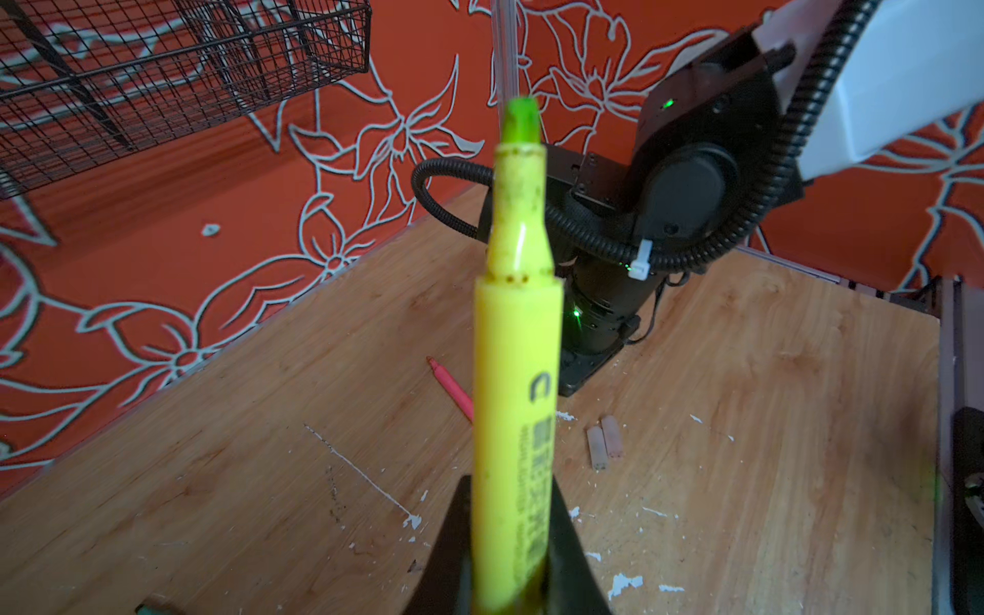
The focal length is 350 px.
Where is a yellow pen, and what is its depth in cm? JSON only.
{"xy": [517, 289], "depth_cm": 5.2}
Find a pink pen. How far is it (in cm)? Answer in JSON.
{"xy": [442, 374], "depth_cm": 41.4}
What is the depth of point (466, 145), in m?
0.724
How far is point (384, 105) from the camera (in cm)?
55.7
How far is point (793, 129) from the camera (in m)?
0.128
